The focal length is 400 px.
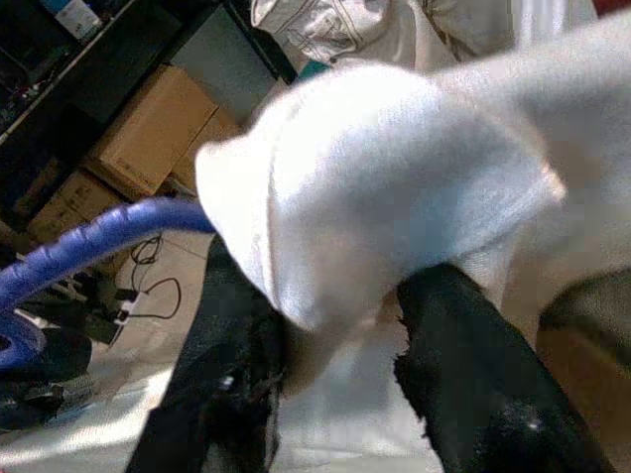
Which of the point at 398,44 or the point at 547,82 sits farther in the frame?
the point at 398,44

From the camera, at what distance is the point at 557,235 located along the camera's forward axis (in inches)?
3.54

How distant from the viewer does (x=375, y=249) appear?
6.9 centimetres

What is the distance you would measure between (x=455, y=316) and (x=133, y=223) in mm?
59

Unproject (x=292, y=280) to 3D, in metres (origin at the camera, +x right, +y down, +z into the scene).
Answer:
(-0.004, 0.007, 0.064)

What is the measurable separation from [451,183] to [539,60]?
26 millimetres

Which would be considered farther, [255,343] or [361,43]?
[361,43]

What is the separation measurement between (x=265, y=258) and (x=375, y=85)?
0.03m

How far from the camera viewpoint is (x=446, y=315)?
6.8 cm

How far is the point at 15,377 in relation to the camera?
0.11m

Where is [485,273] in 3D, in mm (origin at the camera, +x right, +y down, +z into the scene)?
(32, 7, 74)

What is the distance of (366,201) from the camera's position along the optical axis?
0.205 ft

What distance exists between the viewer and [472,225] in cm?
7.0

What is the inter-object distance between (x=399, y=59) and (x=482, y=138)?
375 mm

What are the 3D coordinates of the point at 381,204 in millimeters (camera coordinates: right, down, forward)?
(11, -5, 64)

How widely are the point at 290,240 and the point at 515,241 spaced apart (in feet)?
0.14

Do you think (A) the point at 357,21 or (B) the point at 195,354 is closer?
(B) the point at 195,354

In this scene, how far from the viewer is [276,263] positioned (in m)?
0.06

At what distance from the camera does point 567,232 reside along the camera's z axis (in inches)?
3.54

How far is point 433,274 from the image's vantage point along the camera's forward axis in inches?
3.00
